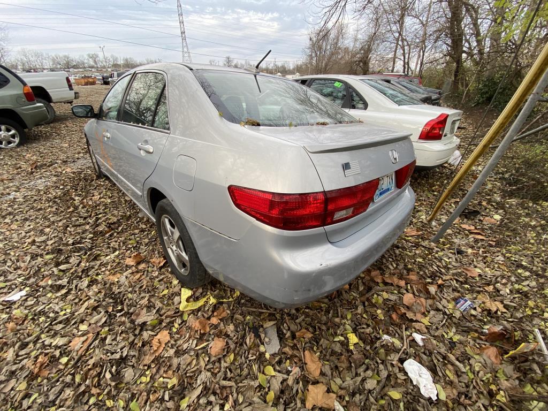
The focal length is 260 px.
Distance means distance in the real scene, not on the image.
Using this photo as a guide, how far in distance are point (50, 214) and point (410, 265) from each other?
14.4ft

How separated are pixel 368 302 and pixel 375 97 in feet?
11.0

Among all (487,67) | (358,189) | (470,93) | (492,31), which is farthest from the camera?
(470,93)

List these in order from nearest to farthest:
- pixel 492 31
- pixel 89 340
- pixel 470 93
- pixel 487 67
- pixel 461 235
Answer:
pixel 89 340 → pixel 461 235 → pixel 492 31 → pixel 487 67 → pixel 470 93

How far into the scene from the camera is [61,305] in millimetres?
2115

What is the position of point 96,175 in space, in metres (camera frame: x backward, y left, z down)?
(-4.60, 3.12, -0.53)

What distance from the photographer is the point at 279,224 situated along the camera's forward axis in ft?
4.27

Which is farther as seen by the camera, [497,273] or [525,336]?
[497,273]

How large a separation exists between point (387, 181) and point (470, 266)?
1.60 m

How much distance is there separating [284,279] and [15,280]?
2615mm

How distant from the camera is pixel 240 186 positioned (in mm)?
1389

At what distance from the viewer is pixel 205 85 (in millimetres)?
1913

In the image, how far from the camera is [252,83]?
2266 mm

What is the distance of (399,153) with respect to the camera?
6.13 feet

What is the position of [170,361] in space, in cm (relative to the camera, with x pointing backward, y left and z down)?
(-171, 67, 102)

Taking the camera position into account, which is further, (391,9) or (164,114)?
(391,9)

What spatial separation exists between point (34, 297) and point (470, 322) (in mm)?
3510

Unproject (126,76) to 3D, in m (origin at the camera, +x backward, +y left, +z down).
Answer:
(-2.93, 1.66, -1.45)

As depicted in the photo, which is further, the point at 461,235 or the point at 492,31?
the point at 492,31

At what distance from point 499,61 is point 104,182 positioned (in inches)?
442

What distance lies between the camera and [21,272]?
2.46m

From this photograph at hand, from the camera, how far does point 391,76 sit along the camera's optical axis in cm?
1206

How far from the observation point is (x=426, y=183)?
14.3 ft
